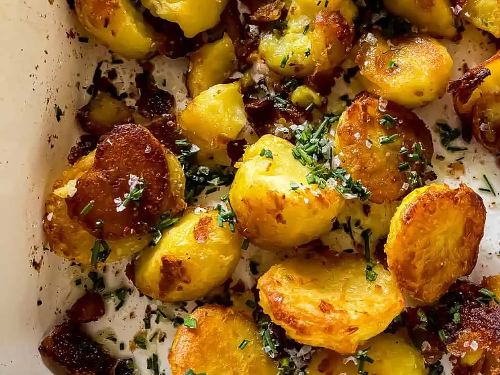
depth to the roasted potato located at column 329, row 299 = 0.443 metres
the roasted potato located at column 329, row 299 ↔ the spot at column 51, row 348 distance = 0.119 metres
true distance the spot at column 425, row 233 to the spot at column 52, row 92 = 0.168 metres
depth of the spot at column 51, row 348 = 0.464 metres
